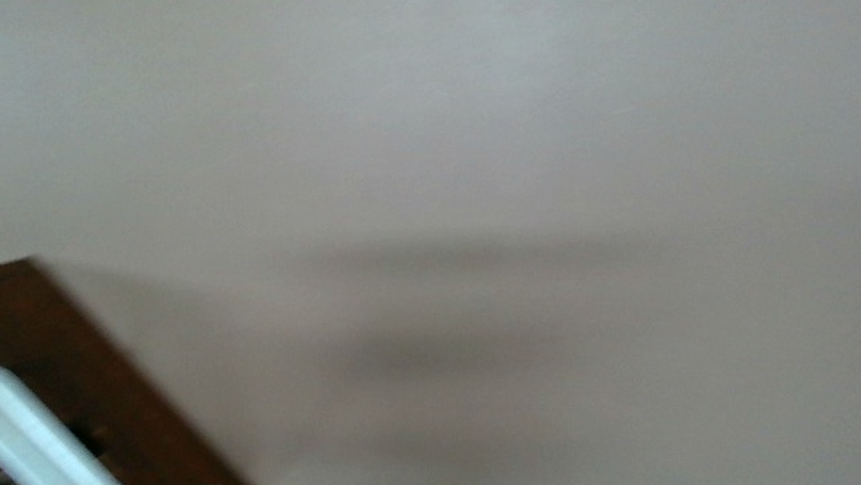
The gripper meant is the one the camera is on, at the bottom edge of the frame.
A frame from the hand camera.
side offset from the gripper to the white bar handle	28.1 cm left.
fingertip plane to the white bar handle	24.7 cm.
